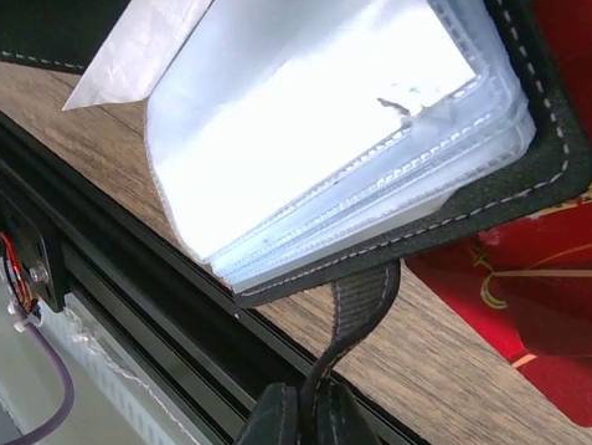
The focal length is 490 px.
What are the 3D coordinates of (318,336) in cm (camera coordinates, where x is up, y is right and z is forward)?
(-3.7, 0.7, 15.6)

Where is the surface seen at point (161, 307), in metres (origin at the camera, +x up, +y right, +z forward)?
(-0.041, -0.064, 0.230)

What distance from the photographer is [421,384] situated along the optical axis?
131mm

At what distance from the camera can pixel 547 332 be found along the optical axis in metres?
0.098

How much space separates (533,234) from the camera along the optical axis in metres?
0.094

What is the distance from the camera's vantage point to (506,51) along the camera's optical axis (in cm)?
7.2

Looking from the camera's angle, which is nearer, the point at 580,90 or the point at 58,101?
the point at 580,90

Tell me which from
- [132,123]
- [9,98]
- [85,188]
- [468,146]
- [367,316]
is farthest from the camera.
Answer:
[9,98]

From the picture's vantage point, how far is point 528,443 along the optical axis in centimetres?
11.4

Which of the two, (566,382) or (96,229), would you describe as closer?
(566,382)

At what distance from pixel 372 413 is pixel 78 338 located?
24.0 centimetres

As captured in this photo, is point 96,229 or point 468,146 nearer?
point 468,146

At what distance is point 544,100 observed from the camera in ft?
0.232

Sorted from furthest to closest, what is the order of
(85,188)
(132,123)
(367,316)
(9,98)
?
(9,98) > (85,188) > (132,123) > (367,316)

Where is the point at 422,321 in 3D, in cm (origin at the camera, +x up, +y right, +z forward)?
(-2.6, 3.3, 12.4)

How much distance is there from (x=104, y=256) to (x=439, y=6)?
228 millimetres

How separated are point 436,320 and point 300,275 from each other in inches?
1.47

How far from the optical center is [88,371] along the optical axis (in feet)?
1.117

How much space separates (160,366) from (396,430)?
150 millimetres

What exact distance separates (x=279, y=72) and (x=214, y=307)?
0.140 meters

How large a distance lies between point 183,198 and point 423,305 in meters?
0.069

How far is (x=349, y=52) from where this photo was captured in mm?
80

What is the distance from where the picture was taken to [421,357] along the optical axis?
0.422 ft
